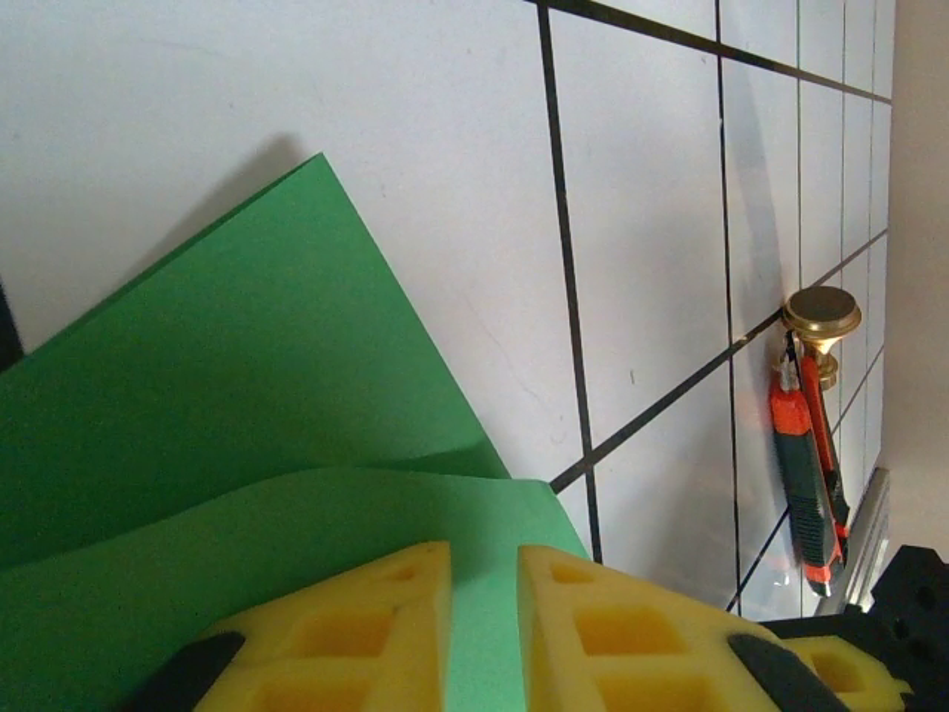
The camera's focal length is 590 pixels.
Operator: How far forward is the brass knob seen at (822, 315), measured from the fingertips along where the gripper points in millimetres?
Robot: 156
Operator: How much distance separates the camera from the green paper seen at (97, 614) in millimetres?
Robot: 58
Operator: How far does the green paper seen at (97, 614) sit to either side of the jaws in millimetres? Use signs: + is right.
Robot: -38
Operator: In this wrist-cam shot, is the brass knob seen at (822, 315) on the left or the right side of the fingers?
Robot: right
